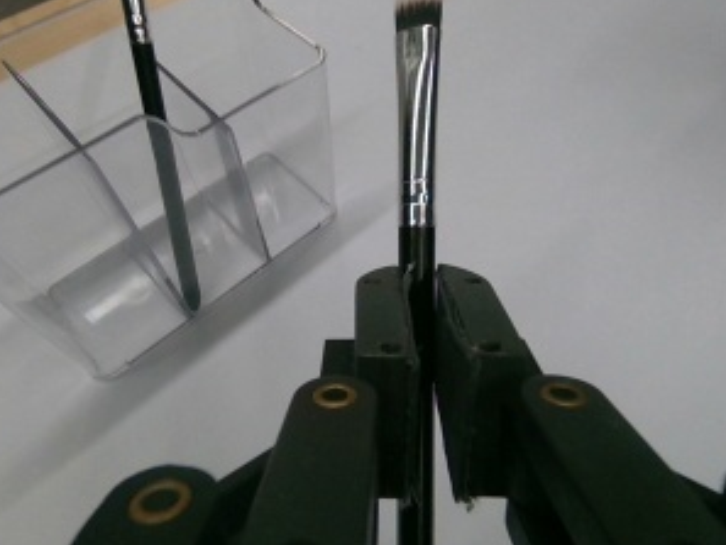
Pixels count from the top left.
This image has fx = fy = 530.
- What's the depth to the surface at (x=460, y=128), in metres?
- 0.283 metres
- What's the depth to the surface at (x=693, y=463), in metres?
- 0.190 metres
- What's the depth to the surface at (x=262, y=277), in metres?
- 0.236 metres
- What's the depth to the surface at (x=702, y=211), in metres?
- 0.251 metres
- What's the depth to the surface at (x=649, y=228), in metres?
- 0.247 metres
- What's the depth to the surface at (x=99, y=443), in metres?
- 0.197 metres
